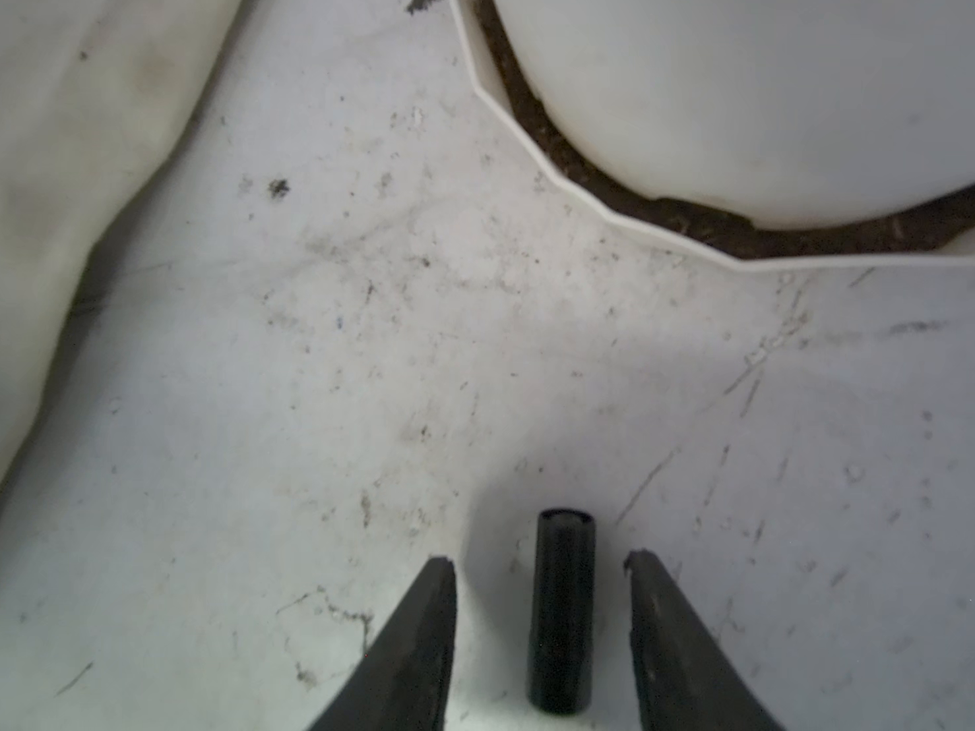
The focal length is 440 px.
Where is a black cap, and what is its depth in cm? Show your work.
Position in the image: (559, 658)
Edge pixels: (532, 610), (592, 612)
Apparent span = √((592 - 532)² + (612 - 610)²) = 60 px
True span ≈ 1.3 cm
Distance = focal length · true span / apparent span = 440 · 1.3 / 60 = 9.5 cm
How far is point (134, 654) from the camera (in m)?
0.114
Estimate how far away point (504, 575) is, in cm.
10.4
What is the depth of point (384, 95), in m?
0.119
